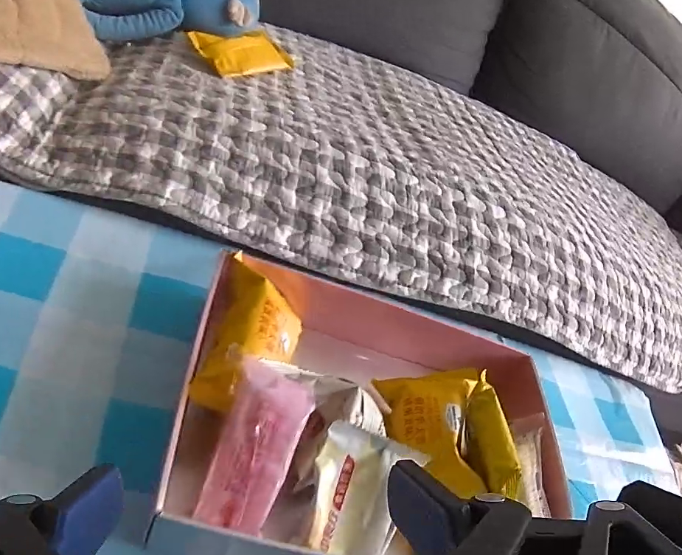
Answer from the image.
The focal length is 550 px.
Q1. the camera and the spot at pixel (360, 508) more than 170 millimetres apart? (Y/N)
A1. Y

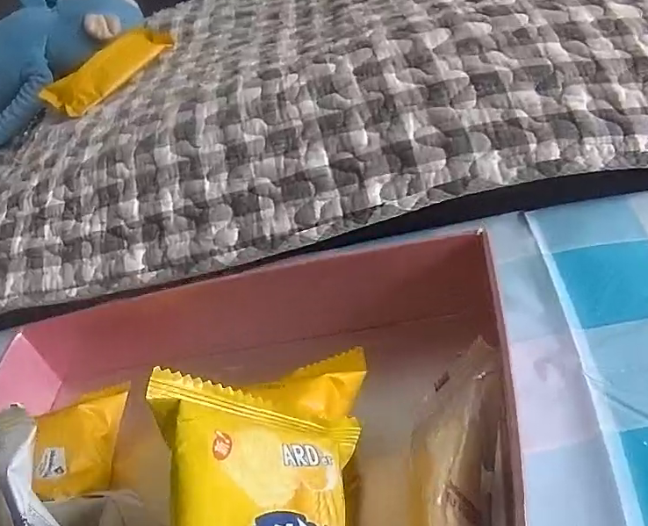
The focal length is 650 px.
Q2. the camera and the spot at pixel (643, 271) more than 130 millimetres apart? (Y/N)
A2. Y

